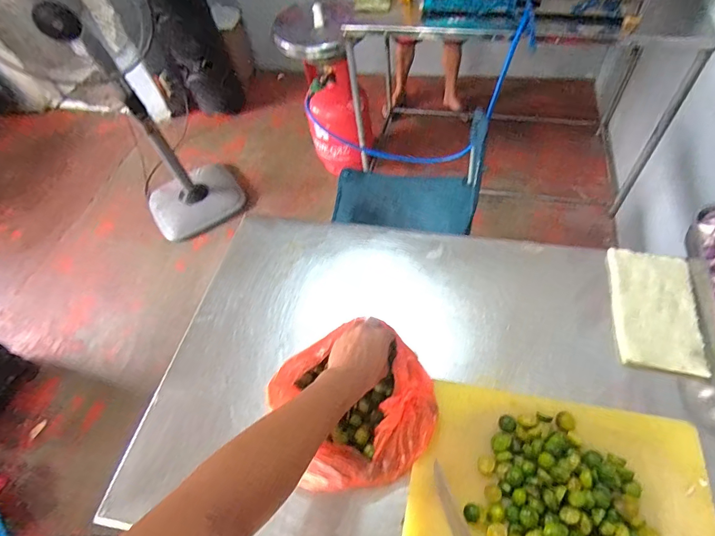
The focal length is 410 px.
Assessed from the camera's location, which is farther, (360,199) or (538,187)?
(538,187)

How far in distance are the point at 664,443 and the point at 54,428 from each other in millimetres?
1904

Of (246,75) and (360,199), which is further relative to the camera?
(246,75)

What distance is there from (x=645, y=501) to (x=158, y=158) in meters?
2.31

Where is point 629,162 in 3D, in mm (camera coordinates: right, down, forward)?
(1156, -448, 1650)

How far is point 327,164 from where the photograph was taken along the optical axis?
2036mm

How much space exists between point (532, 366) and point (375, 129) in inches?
69.52

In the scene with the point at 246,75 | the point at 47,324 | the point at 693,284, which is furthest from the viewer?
the point at 246,75

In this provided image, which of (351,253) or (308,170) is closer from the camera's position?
(351,253)

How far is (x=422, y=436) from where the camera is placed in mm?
591

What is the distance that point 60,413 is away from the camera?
163.9 cm

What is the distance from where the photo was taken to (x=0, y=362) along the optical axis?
1.73 m

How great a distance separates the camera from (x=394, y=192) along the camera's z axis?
4.830 ft

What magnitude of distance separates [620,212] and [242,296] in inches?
62.80

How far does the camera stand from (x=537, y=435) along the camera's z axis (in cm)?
58.0

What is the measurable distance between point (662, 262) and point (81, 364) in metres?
2.01

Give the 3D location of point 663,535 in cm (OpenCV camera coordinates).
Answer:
(39.7, 34.6, 50.0)

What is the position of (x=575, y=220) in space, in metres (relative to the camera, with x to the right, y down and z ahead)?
(0.955, -0.209, 1.722)

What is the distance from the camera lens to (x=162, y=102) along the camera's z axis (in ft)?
7.81

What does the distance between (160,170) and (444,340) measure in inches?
76.83

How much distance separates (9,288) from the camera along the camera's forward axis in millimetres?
2075

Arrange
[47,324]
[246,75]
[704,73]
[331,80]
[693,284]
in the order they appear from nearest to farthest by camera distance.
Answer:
[693,284]
[704,73]
[331,80]
[47,324]
[246,75]

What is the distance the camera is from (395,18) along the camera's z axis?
1.42 metres
